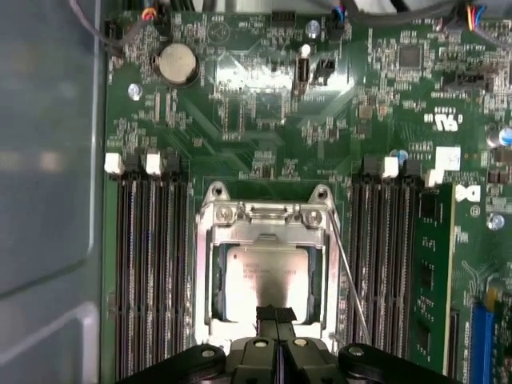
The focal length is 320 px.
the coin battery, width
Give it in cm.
2.2 centimetres

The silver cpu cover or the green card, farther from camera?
the silver cpu cover

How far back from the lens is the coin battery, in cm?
16.4 centimetres

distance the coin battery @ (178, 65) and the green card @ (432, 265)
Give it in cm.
16.0 centimetres

